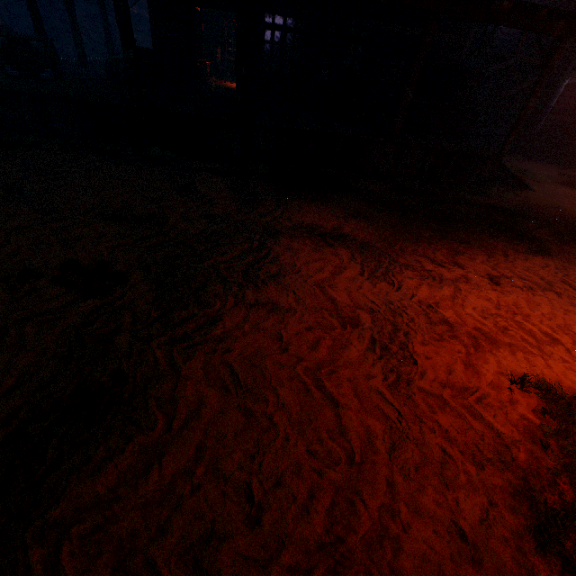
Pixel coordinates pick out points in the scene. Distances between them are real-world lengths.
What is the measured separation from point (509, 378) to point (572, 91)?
16232mm

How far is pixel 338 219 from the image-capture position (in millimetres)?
5527

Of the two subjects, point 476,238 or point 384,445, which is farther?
point 476,238

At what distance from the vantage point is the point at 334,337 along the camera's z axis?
312cm

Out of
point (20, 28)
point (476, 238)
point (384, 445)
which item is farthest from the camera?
point (20, 28)

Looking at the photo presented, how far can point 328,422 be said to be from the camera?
2.36 meters

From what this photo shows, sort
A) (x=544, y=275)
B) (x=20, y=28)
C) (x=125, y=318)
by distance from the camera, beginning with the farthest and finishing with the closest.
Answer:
(x=20, y=28), (x=544, y=275), (x=125, y=318)

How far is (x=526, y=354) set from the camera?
3295 millimetres

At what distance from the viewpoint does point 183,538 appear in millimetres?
1705

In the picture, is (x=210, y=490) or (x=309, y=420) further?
(x=309, y=420)

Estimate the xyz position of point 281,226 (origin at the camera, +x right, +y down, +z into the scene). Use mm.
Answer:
(-117, -1072, 5008)

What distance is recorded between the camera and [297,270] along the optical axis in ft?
13.2

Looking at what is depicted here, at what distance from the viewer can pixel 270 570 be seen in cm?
163

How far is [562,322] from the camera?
3.86 meters

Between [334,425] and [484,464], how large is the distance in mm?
1197

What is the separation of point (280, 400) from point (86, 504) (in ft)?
4.61

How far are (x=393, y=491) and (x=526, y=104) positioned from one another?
374 inches

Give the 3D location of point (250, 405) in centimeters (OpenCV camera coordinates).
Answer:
(-31, 97, 238)

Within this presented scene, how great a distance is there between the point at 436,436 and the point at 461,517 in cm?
54

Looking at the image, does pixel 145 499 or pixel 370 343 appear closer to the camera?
pixel 145 499

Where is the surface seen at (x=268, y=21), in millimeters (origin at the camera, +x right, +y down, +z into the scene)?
(-984, -13565, 14641)

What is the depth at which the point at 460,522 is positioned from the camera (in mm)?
1913

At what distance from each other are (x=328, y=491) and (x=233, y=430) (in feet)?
2.61
